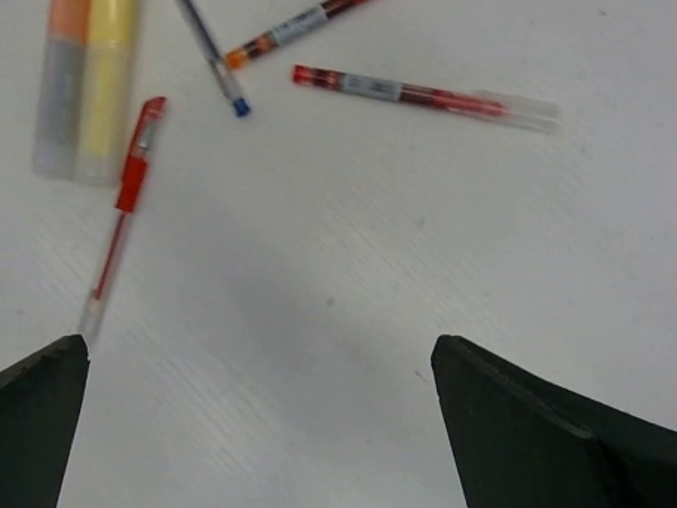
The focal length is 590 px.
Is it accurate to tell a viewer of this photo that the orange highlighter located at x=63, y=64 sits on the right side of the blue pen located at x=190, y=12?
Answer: no
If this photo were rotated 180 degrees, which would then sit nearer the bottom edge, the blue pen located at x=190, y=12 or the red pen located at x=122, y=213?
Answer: the blue pen
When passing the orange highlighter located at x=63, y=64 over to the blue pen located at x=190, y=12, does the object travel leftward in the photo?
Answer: no
